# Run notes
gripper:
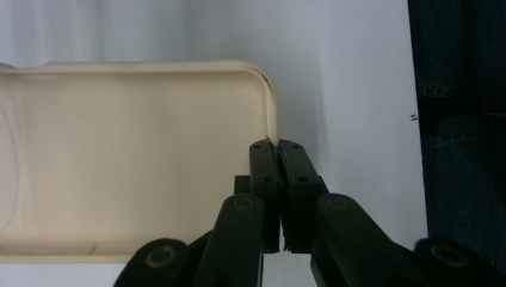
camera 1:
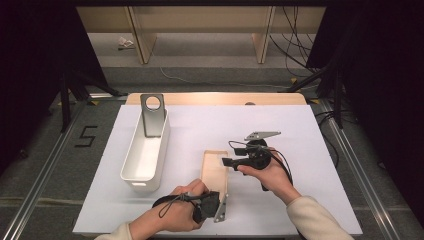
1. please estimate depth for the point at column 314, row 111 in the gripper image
14.0 centimetres.
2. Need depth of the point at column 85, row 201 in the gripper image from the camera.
12.6 centimetres.
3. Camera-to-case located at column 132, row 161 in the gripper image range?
11.8 centimetres.
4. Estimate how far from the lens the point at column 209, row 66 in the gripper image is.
10.4 centimetres.
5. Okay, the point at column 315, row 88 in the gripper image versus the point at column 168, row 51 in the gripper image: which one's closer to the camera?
The point at column 315, row 88 in the gripper image.
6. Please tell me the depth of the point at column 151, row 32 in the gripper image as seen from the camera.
17.1 centimetres.
